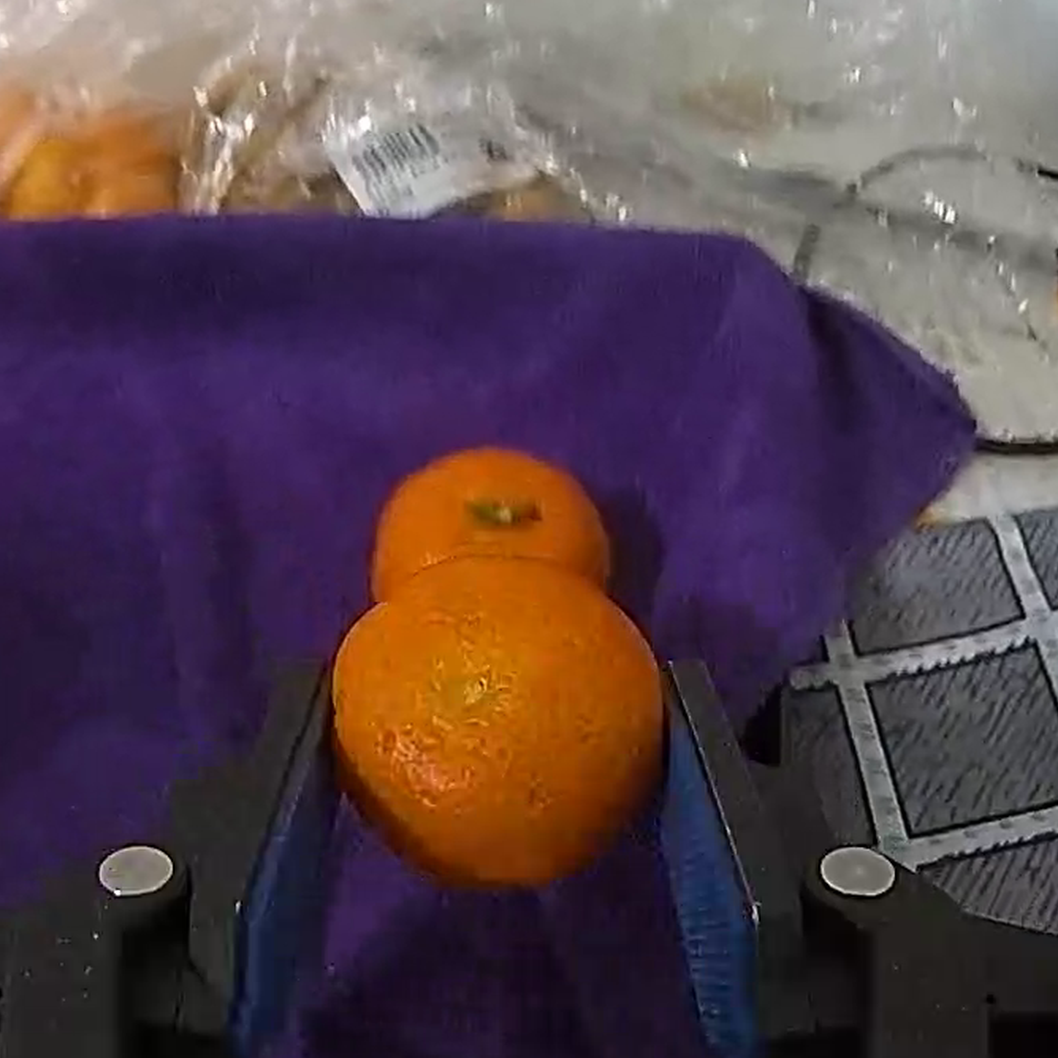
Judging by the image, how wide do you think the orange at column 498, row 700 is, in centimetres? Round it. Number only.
4
